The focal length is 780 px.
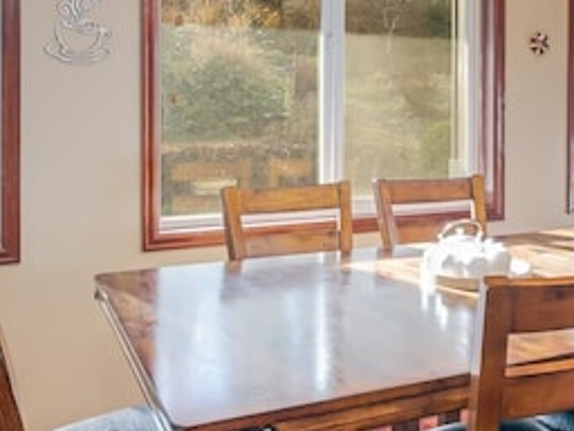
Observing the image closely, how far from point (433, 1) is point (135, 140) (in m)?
1.45

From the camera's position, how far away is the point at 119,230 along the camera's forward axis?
9.31 feet

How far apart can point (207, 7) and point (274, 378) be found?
1.85 metres

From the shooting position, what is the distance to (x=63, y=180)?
274cm

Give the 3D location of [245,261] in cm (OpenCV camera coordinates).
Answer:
(-12, 13, 240)

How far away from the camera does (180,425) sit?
1.28 meters

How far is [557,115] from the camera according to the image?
3.49 metres

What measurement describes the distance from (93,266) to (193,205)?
0.43 metres

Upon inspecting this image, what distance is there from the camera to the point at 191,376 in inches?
58.5

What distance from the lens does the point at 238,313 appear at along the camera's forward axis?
188 centimetres

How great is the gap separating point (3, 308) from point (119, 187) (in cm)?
53

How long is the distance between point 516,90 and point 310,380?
2.35 metres

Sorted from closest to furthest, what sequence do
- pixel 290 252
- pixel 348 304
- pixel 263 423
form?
pixel 263 423 → pixel 348 304 → pixel 290 252

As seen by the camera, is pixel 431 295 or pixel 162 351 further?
pixel 431 295

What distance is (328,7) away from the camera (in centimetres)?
312

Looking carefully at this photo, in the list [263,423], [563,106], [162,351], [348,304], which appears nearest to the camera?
[263,423]

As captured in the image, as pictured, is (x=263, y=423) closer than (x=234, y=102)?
Yes

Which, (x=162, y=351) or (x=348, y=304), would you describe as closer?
(x=162, y=351)

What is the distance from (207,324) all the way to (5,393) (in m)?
0.42

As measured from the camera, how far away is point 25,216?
2.71 meters

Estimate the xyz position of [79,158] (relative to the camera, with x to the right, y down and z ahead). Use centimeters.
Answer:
(-69, -20, 275)

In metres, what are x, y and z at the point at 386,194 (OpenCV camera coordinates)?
(0.34, -0.07, 2.65)

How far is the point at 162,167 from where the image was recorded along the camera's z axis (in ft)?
9.68
